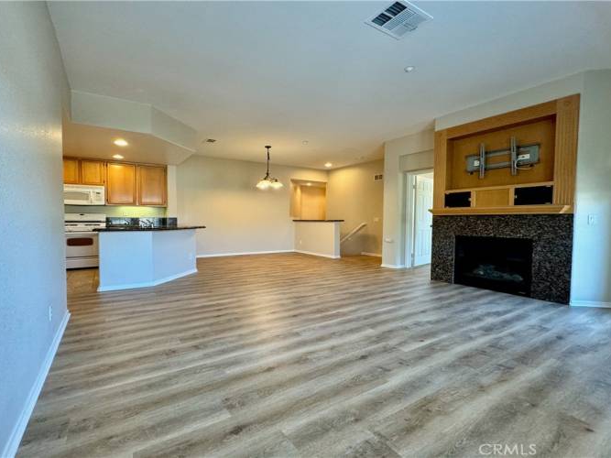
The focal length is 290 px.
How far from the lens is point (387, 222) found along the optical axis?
6716mm

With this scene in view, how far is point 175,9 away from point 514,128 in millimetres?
4659

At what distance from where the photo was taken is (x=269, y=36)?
9.08 feet

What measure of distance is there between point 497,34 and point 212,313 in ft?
13.2

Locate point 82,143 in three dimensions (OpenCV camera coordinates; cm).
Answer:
(-383, -147, 471)

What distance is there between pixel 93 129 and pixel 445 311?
532 cm

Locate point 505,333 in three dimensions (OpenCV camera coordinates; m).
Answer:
(1.87, 0.99, 2.87)

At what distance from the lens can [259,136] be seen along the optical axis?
596 centimetres

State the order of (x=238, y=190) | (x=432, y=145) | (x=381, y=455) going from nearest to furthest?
1. (x=381, y=455)
2. (x=432, y=145)
3. (x=238, y=190)

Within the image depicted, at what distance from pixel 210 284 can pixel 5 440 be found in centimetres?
350

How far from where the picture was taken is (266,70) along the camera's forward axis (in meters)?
3.38

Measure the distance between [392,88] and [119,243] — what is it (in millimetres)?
4473

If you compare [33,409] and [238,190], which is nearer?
[33,409]

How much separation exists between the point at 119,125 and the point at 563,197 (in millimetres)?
6046

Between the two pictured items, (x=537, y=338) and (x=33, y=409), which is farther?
(x=537, y=338)

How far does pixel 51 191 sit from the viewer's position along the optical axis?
2.26 m

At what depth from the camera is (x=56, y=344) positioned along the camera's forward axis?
7.33 feet

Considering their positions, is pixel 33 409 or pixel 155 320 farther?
pixel 155 320

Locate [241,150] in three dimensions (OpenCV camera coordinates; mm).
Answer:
(-1645, -1977, 7203)

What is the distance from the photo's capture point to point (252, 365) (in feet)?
6.89

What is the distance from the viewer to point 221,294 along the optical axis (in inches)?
159

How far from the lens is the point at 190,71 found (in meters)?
3.34

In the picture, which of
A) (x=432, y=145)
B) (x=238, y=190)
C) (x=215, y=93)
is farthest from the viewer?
(x=238, y=190)
